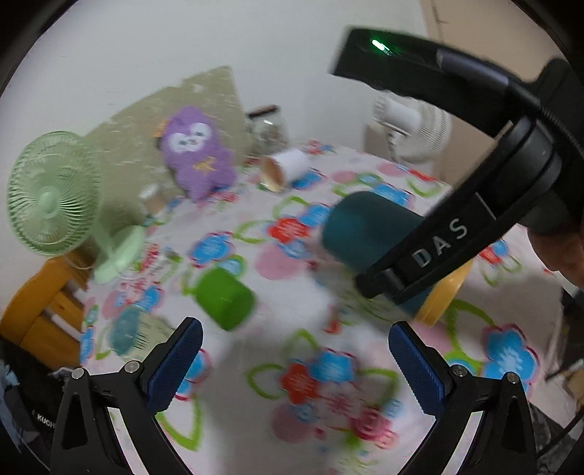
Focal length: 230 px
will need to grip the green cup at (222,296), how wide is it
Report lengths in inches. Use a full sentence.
To fit around the green cup at (222,296), the fingers should spread 2.5 in.

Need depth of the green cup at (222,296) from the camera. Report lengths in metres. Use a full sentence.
In camera coordinates, the green cup at (222,296) has a depth of 0.200 m.

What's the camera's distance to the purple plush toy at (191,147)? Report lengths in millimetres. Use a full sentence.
From the lens, the purple plush toy at (191,147) is about 400 mm away.

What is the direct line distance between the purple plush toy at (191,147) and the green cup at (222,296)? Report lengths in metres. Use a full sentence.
The straight-line distance between the purple plush toy at (191,147) and the green cup at (222,296) is 0.364 m.

